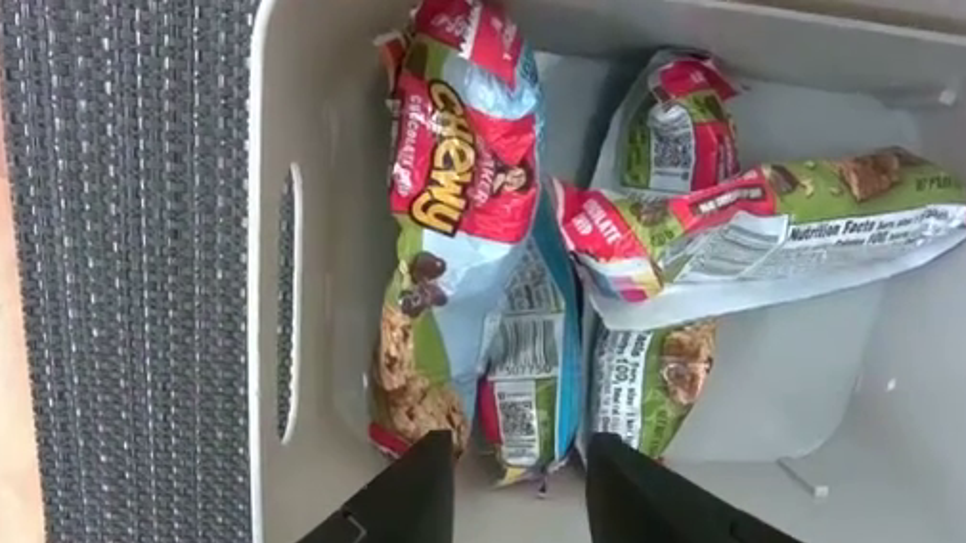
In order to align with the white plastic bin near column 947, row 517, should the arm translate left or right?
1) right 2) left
1)

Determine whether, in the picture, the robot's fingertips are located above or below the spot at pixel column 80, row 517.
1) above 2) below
1)

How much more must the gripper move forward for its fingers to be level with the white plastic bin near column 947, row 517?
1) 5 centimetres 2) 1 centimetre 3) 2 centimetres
1)

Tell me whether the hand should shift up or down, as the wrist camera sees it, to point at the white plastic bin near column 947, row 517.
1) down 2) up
1)

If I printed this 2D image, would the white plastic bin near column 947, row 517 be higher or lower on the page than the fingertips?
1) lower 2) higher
1)

